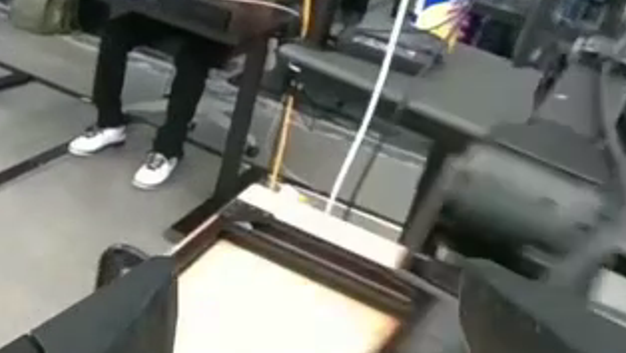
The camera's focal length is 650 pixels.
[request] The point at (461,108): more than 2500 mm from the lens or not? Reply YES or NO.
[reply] NO
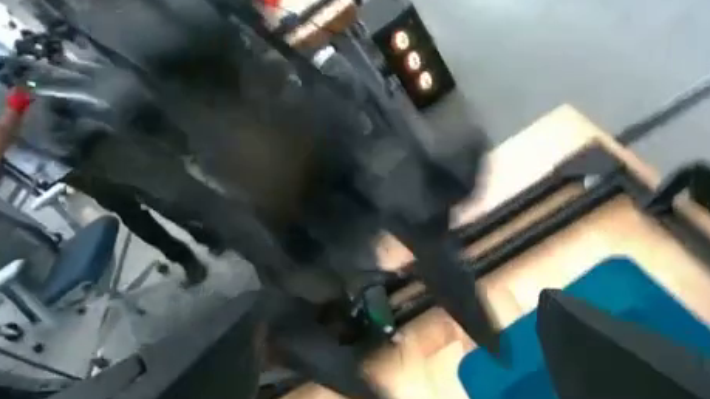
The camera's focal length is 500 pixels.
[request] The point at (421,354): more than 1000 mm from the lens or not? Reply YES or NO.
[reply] NO
